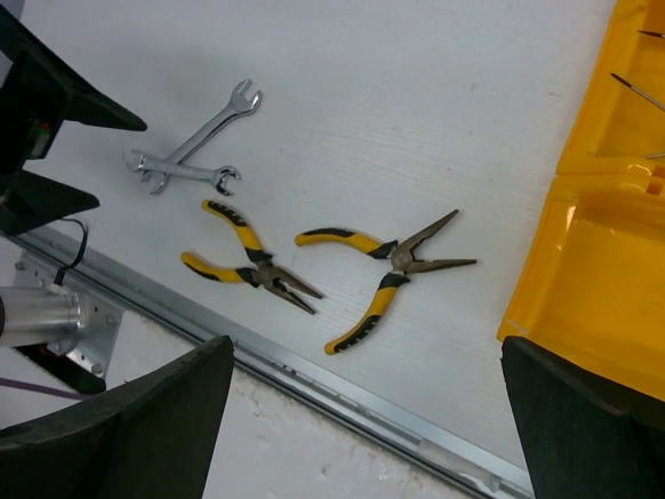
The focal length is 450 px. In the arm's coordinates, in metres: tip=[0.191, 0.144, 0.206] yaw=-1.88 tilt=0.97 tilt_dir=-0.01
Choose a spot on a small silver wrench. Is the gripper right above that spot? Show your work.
Small silver wrench: at (240, 107)
Going straight down, the gripper lands at: (481, 323)
Offset right in the picture ≈ -0.226 m
Offset up in the picture ≈ 0.212 m
Picture right, in the arm's axes = (cos(yaw), sin(yaw)) = (cos(-1.88), sin(-1.88)) = (-0.304, -0.953)
Picture up, in the arm's axes = (-sin(yaw), cos(yaw)) = (0.953, -0.304)
Move = offset right × picture right + offset up × picture up = -0.226 × (-0.304, -0.953) + 0.212 × (0.953, -0.304) = (0.271, 0.151) m
Goal = tip + move = (0.191, 0.144) + (0.271, 0.151) = (0.462, 0.295) m
Length of the move = √(0.271² + 0.151²) = 0.310 m
Lined up (within 0.02 m)? 0.310 ≥ 0.02, so no
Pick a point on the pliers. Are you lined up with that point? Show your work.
Pliers: at (267, 274)
Going straight down, the gripper lands at: (481, 323)
Offset right in the picture ≈ -0.192 m
Offset up in the picture ≈ 0.045 m
Picture right, in the arm's axes = (cos(yaw), sin(yaw)) = (cos(-1.88), sin(-1.88)) = (-0.304, -0.953)
Picture up, in the arm's axes = (-sin(yaw), cos(yaw)) = (0.953, -0.304)
Move = offset right × picture right + offset up × picture up = -0.192 × (-0.304, -0.953) + 0.045 × (0.953, -0.304) = (0.101, 0.169) m
Goal = tip + move = (0.191, 0.144) + (0.101, 0.169) = (0.292, 0.313) m
Length of the move = √(0.101² + 0.169²) = 0.197 m
Lined up (within 0.02 m)? 0.197 ≥ 0.02, so no
